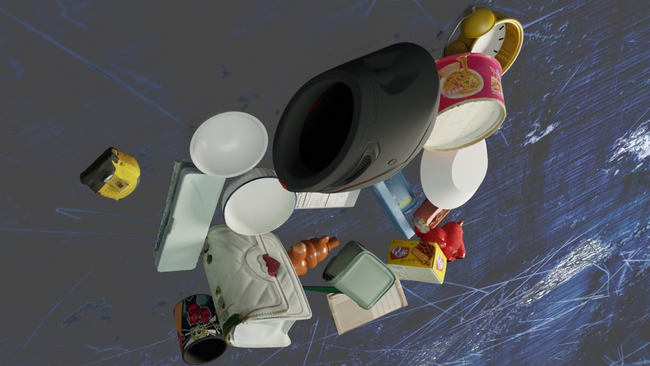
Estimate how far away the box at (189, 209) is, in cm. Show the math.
Endpoints: (195, 166), (160, 272)
Physical span ~ 17.4 cm
Apparent span = sqrt((195 - 160)**2 + (272 - 166)**2) = 112 px
Focal length ~ 470 px
Distance = focal length * physical span / apparent span = 470 * 17.4 / 112 = 73.0 cm
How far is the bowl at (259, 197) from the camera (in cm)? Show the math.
Endpoints: (221, 201), (296, 201)
Physical span ~ 11.9 cm
Apparent span = 296 - 221 = 75 px
Distance = focal length * physical span / apparent span = 470 * 11.9 / 75 = 74.6 cm
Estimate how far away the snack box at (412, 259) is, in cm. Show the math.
Endpoints: (386, 258), (446, 265)
Physical span ~ 12.9 cm
Apparent span = sqrt((446 - 386)**2 + (265 - 258)**2) = 60 px
Distance = focal length * physical span / apparent span = 470 * 12.9 / 60 = 101.0 cm
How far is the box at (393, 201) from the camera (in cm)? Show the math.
Endpoints: (380, 181), (412, 237)
Physical span ~ 11.9 cm
Apparent span = sqrt((412 - 380)**2 + (237 - 181)**2) = 64 px
Distance = focal length * physical span / apparent span = 470 * 11.9 / 64 = 87.4 cm
